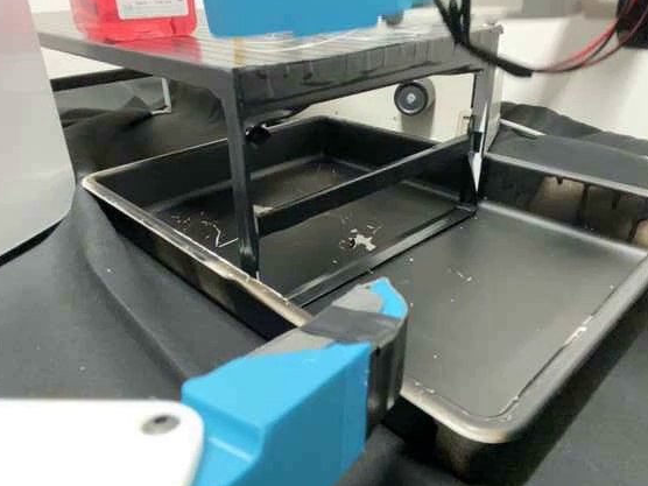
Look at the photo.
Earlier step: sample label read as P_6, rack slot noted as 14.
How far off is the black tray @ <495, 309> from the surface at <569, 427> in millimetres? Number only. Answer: 90
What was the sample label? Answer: The sample label was P_6.
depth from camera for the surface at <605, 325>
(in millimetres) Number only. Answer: 235
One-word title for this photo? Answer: Trays
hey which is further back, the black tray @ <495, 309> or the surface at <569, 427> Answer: black tray @ <495, 309>
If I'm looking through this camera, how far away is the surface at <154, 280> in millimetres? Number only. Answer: 346
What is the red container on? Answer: The red container is on the black metal rack.
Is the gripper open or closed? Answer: I can't tell for sure, because only part of the gripper is clearly visible.
